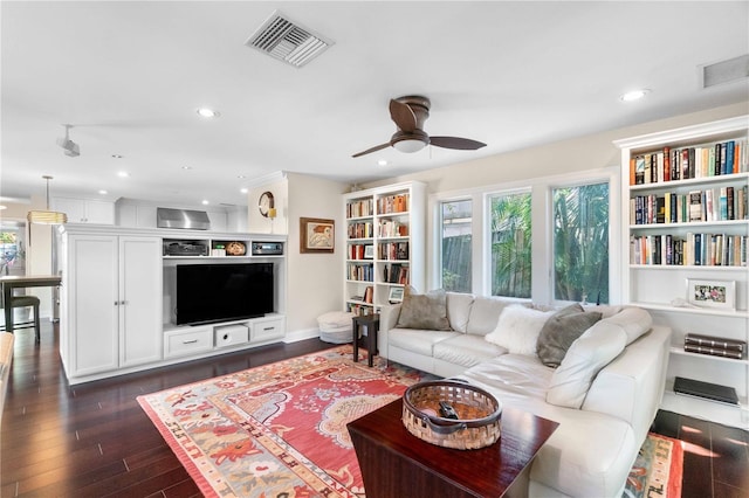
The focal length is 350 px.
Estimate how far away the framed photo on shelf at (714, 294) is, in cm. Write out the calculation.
Opposite edges: (686, 293), (736, 295)
Real size ≈ 38.8 cm
Size in pixels = √((736 − 686)² + (295 − 293)²) = 50 px
Distance from the camera = focal length × real size / size in pixels = 350 × 38.8 / 50 = 271.6 cm
